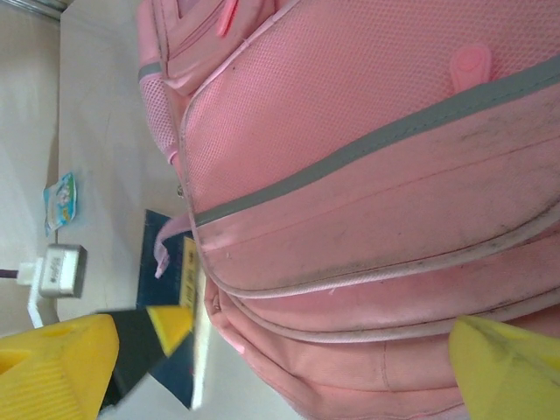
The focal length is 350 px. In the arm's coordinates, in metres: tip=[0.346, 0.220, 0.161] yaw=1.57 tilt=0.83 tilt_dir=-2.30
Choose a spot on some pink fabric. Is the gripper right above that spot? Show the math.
Pink fabric: pixel (367, 175)
Going straight down, the gripper lands at: (390, 292)
Error right in the image ≈ -0.003 m
Error up in the image ≈ 0.051 m
Image right, in the arm's axes = (cos(yaw), sin(yaw)) = (cos(1.57), sin(1.57)) = (0.001, 1.000)
Image up, in the arm's axes = (-sin(yaw), cos(yaw)) = (-1.000, 0.001)
Move = error right * image right + error up * image up = -0.003 * (0.001, 1.000) + 0.051 * (-1.000, 0.001) = (-0.051, -0.003) m
Goal = tip + move = (0.346, 0.220) + (-0.051, -0.003) = (0.295, 0.217) m
Length of the move = sqrt((-0.051)^2 + (-0.003)^2) = 0.051 m
Lined up (within 0.02 m)? 0.051 >= 0.02, so no
